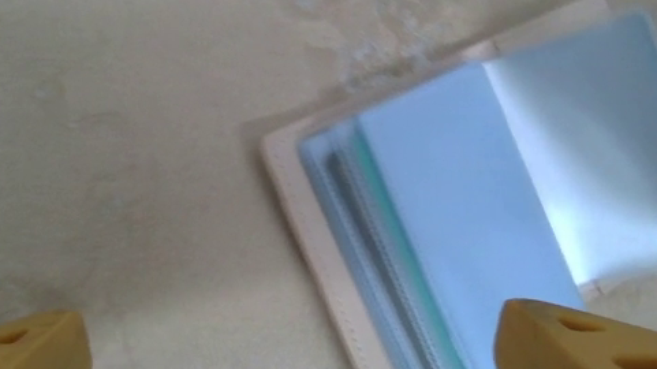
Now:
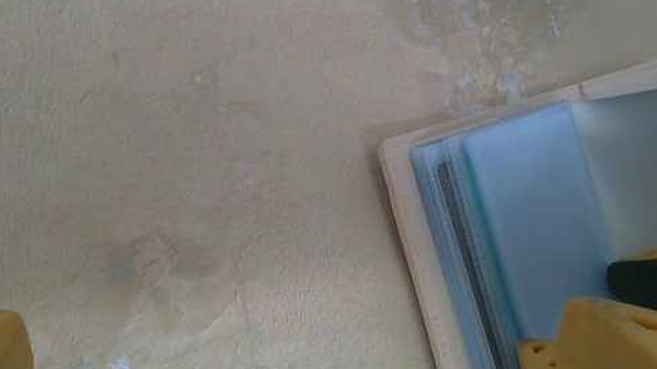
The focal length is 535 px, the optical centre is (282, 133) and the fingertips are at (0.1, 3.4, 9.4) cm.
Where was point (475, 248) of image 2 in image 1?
[382, 242]
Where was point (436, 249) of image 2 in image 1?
[338, 248]
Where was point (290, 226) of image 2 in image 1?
[170, 245]
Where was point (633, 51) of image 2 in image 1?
out of view
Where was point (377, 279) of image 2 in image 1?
[278, 287]
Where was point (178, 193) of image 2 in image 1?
[30, 229]
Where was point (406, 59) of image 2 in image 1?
[291, 36]
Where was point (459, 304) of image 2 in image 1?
[372, 303]
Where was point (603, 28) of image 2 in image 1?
out of view
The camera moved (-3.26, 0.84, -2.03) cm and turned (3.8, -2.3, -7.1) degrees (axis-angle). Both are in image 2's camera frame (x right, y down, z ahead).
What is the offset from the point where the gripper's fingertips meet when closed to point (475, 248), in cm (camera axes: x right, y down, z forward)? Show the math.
Same point in image 1: (382, 242)
Lens distortion: small
Corrected for the turn = (382, 242) rotated by (-3.8, 2.3, 7.1) degrees = (389, 294)
Shift in x = 389 - 475 = -86 px
Pixels from centre = 389 - 282 = 107 px
Depth = (focal length × move right - pixels from centre × move ahead) / shift = (535 × (-3.26) - 107 × (-2.03)) / (-86) = (-1744.1 - (-217.21)) / (-86) = -1526.89 / (-86) = 17.8 cm
Right of the camera = (x - centre x) × depth / focal length = (475 - 282) × 17.8 / 535 = 6.4 cm
Down from the camera = (y - centre y) × depth / focal length = (248 - 133) × 17.8 / 535 = 3.8 cm
Offset = (right, down, depth) - fingertips = (6.4, 3.8, 17.8) - (0.1, 3.4, 9.4) = (6.3, 0.4, 8.4) cm
Is that point where the fingertips would close? no
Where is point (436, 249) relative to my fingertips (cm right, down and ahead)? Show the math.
Same point in image 1: (338, 248)
Lens distortion: small
Corrected for the turn = (338, 248) rotated by (-3.8, 2.3, 7.1) degrees = (344, 294)
Shift in x = 344 - 436 = -92 px
Pixels from centre = 344 - 282 = 62 px
Depth = (focal length × move right - pixels from centre × move ahead) / shift = (535 × (-3.26) - 62 × (-2.03)) / (-92) = (-1744.1 - (-125.86)) / (-92) = -1618.24 / (-92) = 17.6 cm
Right of the camera = (x - centre x) × depth / focal length = (436 - 282) × 17.6 / 535 = 5.1 cm
Down from the camera = (y - centre y) × depth / focal length = (249 - 133) × 17.6 / 535 = 3.8 cm
Offset = (right, down, depth) - fingertips = (5.1, 3.8, 17.6) - (0.1, 3.4, 9.4) = (5.0, 0.4, 8.2) cm
Is that point where the fingertips would close? no
